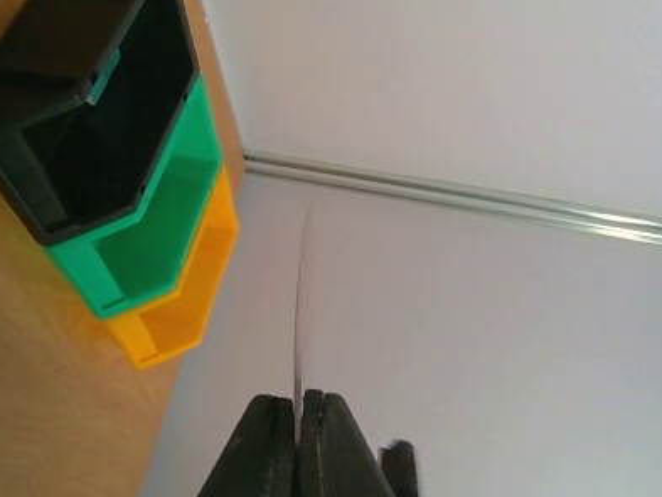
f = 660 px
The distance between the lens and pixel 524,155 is 0.87m.
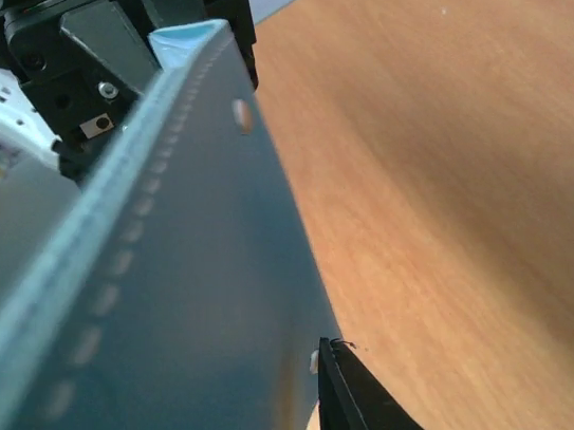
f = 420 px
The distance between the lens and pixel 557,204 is 0.37m.
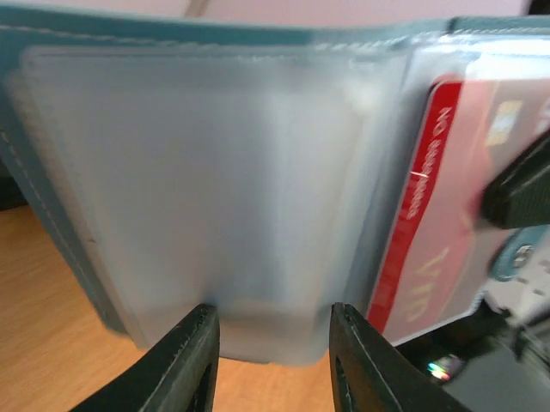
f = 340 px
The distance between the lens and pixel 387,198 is 0.08m.
